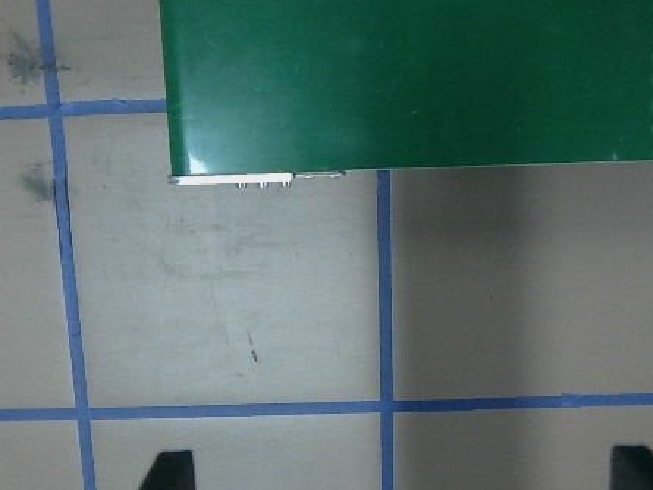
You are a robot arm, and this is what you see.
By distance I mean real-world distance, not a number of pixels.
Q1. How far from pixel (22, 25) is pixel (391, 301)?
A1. 33.8 cm.

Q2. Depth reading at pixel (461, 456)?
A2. 55.0 cm.

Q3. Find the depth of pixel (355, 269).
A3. 52.0 cm.

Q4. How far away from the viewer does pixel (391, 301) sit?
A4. 52.5 cm.

